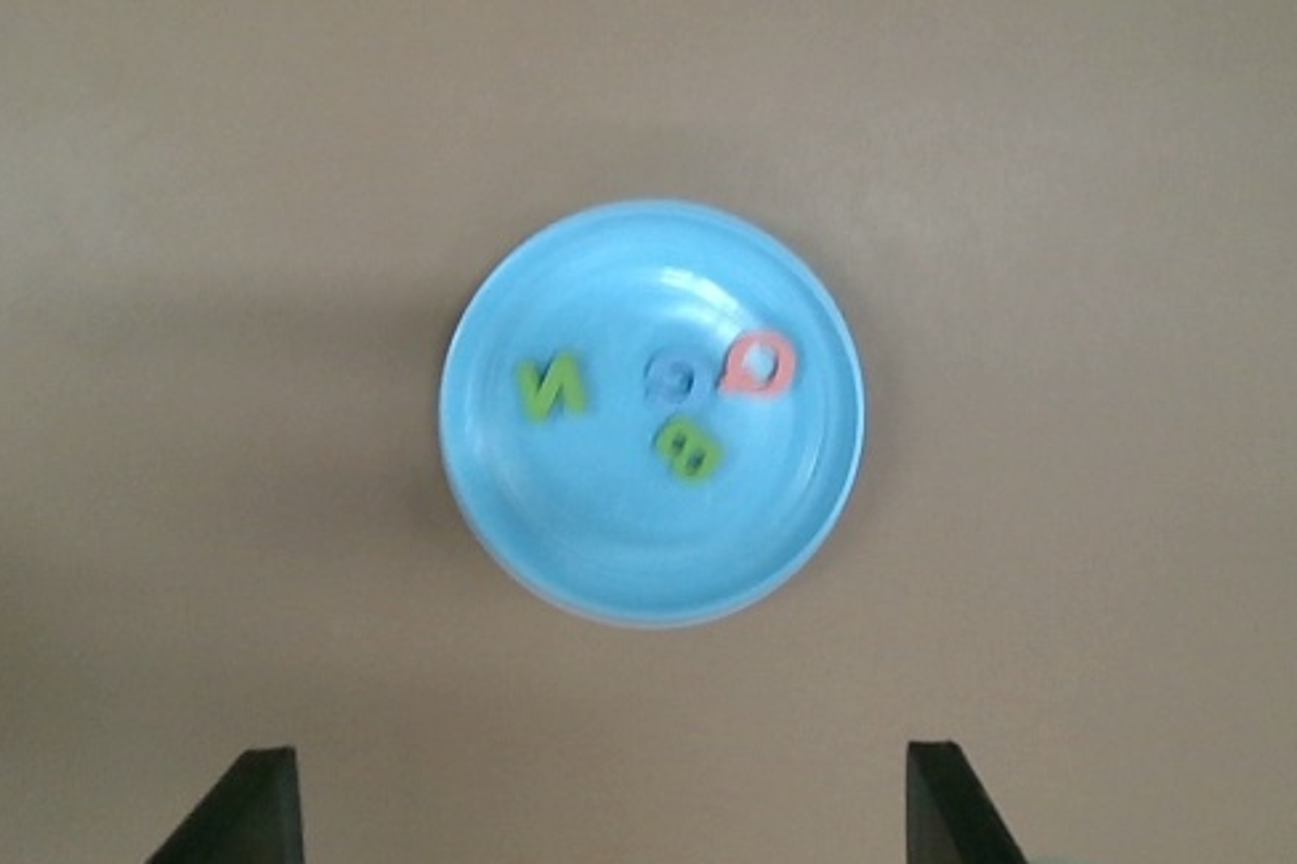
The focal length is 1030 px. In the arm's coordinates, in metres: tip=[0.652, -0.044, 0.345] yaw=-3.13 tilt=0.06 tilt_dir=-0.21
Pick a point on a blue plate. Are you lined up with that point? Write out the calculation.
Blue plate: pixel (655, 394)
Spot straight below the gripper: (685, 439)
Offset right in the image ~ -0.015 m
Offset up in the image ~ 0.022 m
Image right, in the arm's axes = (cos(yaw), sin(yaw)) = (cos(-3.13), sin(-3.13)) = (-1.000, -0.012)
Image up, in the arm's axes = (-sin(yaw), cos(yaw)) = (0.012, -1.000)
Move = offset right * image right + offset up * image up = -0.015 * (-1.000, -0.012) + 0.022 * (0.012, -1.000) = (0.015, -0.022) m
Goal = tip + move = (0.652, -0.044) + (0.015, -0.022) = (0.667, -0.066) m
Distance to move = sqrt(0.015**2 + (-0.022)**2) = 0.027 m
Lined up (within 0.02 m)? 0.027 >= 0.02, so no
